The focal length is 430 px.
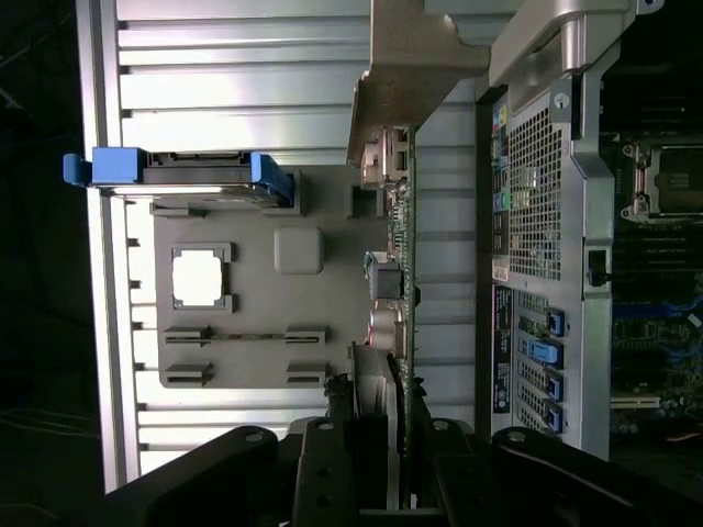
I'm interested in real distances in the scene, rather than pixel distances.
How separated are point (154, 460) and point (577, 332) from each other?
1.313ft

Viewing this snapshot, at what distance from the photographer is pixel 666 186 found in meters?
0.380

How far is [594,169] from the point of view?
23.9cm

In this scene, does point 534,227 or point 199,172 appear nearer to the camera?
point 199,172

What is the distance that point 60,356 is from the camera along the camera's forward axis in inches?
50.33

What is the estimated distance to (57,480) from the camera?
1326mm

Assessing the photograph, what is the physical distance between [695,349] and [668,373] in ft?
0.108

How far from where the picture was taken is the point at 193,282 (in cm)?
38.7

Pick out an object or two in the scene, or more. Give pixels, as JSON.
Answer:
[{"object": "gpu", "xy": [402, 253]}]

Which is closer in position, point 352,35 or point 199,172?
point 199,172

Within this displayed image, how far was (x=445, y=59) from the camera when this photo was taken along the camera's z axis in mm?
92

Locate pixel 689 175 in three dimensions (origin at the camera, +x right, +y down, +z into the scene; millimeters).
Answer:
(300, -83, 378)

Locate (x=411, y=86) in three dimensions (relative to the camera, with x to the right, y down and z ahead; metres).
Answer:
(0.015, -0.044, 0.103)

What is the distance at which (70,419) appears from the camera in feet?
4.248

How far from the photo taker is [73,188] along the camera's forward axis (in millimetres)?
1248

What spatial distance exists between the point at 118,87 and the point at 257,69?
132 mm

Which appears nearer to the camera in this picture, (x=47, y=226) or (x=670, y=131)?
(x=670, y=131)

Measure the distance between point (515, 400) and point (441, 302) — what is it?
110mm
